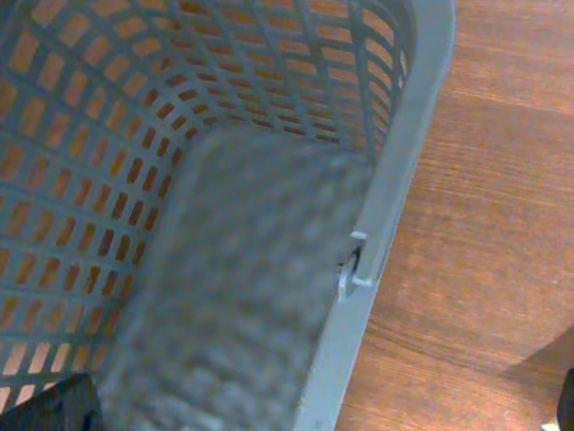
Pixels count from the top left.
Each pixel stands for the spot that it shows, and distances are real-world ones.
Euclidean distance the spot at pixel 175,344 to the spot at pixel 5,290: 16.7cm
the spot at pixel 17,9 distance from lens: 32.9cm
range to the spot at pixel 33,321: 41.6cm
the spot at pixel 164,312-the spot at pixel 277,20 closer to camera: The spot at pixel 277,20
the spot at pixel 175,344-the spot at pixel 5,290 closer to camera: The spot at pixel 5,290
